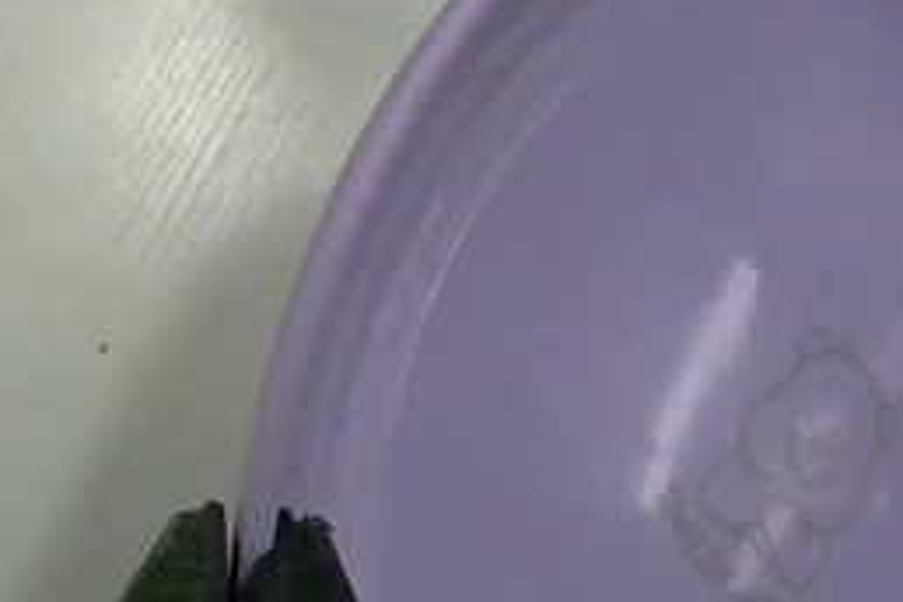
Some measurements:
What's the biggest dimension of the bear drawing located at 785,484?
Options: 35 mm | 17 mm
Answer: 35 mm
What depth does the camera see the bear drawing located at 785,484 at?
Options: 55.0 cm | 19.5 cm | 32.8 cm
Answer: 19.5 cm
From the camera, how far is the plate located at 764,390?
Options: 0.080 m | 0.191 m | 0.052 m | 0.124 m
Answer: 0.191 m
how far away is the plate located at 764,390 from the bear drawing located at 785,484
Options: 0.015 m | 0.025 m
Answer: 0.015 m
